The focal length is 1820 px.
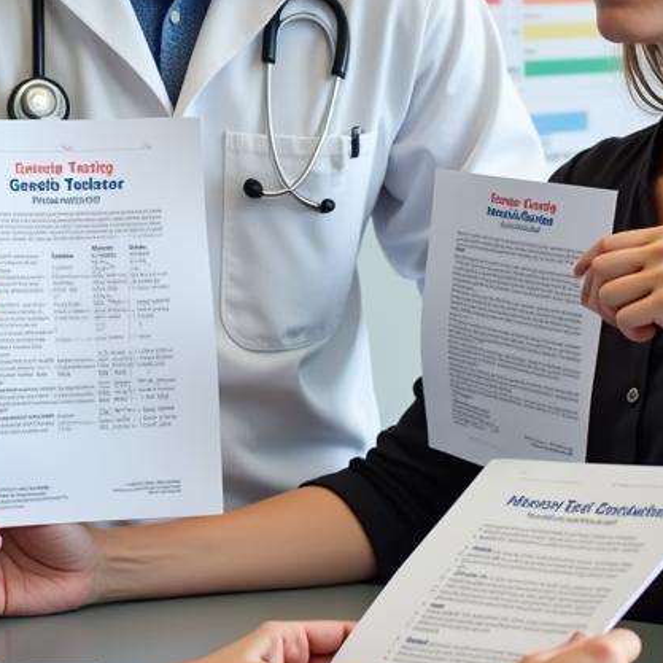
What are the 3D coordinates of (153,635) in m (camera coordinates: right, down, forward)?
(-0.15, 0.26, 1.58)

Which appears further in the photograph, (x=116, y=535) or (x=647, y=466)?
(x=116, y=535)

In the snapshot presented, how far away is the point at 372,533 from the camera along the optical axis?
175 cm

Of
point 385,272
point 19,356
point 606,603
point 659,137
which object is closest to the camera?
point 606,603

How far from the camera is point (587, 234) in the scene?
1.54 meters

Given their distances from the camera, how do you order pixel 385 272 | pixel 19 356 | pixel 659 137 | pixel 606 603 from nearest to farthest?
pixel 606 603, pixel 19 356, pixel 659 137, pixel 385 272

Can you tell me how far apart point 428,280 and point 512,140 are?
0.50 m

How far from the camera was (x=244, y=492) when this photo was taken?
2.06m

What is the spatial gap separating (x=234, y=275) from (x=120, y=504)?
19.1 inches

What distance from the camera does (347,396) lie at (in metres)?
2.13

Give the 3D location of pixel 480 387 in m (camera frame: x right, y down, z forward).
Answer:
(0.14, 0.05, 1.68)

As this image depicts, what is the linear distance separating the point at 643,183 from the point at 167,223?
1.64 feet

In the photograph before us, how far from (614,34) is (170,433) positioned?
0.57 metres

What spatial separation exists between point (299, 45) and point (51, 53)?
0.28 metres

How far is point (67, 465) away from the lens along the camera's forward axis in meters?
1.57

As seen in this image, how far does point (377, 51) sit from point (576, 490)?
83 centimetres

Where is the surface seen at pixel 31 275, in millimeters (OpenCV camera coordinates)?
(-259, -48, 1554)

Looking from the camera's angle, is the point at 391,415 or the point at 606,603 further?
the point at 391,415

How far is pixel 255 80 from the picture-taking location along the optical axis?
2.02 meters

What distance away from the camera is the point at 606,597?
1251mm

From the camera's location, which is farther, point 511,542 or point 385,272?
point 385,272

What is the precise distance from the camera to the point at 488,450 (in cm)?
167

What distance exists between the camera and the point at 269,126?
2018mm
